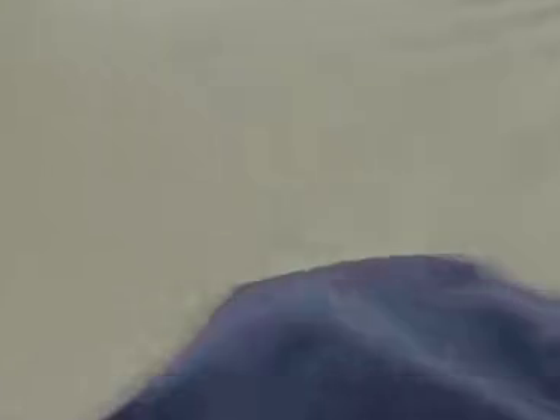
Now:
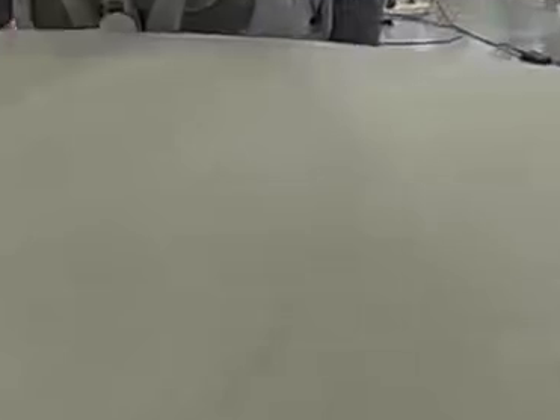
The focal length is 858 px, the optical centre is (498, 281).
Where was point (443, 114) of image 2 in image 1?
out of view
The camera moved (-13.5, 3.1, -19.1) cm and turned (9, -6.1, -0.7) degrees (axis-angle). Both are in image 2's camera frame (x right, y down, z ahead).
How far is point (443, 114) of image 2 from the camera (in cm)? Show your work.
Match in image 1: out of view, so can't triangulate
Depth by eye ≈ 84.4 cm
